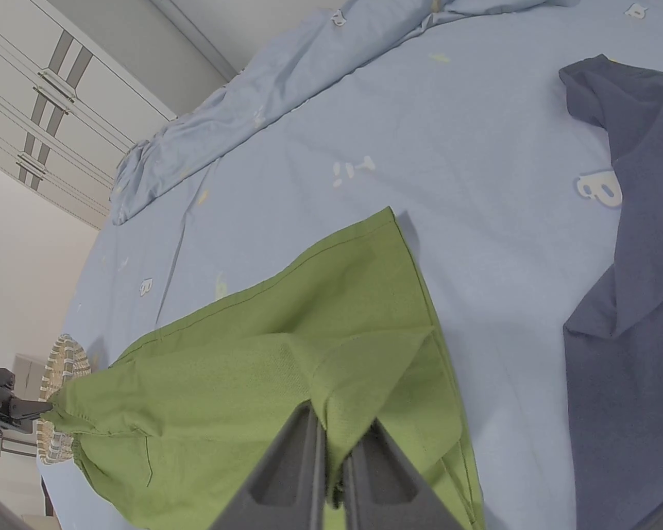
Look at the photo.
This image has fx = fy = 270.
- Find which of the surface at 461,251 and the surface at 92,345 lies farther from the camera. Reply in plain English.
- It's the surface at 92,345.
- How far away from the viewer does the surface at 181,243 sit? Reply in plain English.
- That's 0.402 m.
- Report the depth value at the surface at 224,201. Reply in plain English.
- That's 0.387 m.
- I need the actual distance from the surface at 373,90 to the surface at 461,251, not the on-screen one. Reply in plain English.
- Close to 0.280 m.
- How far is the surface at 224,201 to the surface at 92,345? Reply in plain English.
- The distance is about 0.482 m.
- Which object has the greater depth, the surface at 373,90 or the surface at 318,208? Reply in plain English.
- The surface at 373,90 sits farther back.
